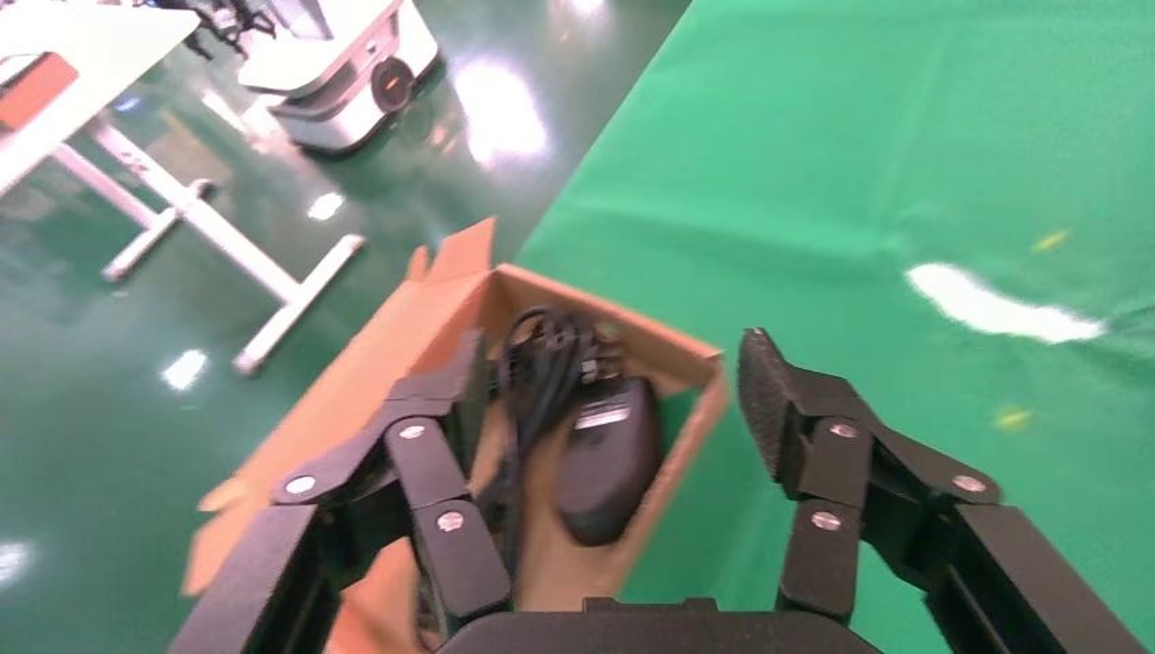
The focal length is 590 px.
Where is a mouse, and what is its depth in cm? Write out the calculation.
Location: (609, 459)
Opposite edges: (589, 546), (633, 377)
Span in pixels = √((633 - 589)² + (546 - 377)²) = 175 px
Physical span ≈ 10.1 cm
Depth = focal length × physical span / span in pixels = 590 × 10.1 / 175 = 34.1 cm
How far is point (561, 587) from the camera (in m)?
0.33
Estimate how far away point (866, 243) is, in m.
0.40
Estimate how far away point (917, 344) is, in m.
0.35
